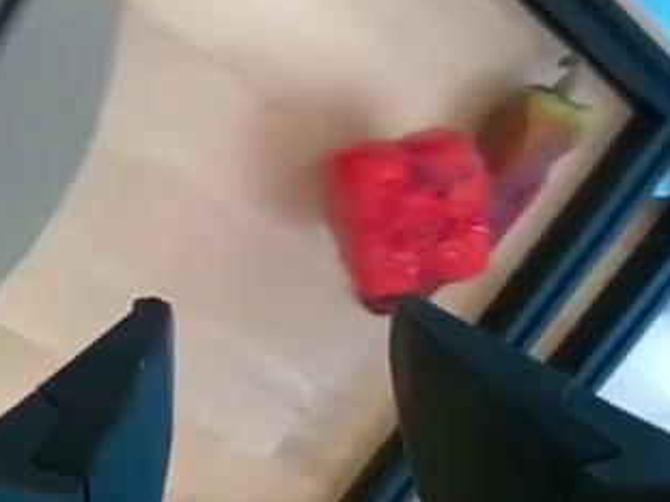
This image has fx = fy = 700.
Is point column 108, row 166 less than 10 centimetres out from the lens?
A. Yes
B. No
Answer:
B
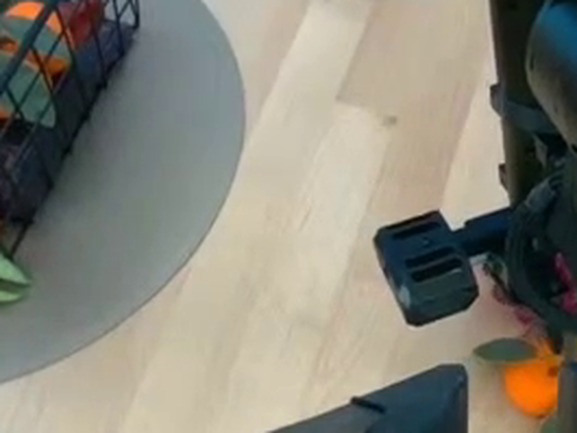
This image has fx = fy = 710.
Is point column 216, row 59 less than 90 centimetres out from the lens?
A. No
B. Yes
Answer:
B
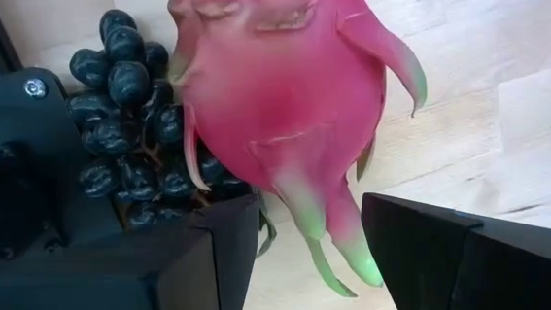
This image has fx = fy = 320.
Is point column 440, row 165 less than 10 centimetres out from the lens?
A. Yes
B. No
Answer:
B
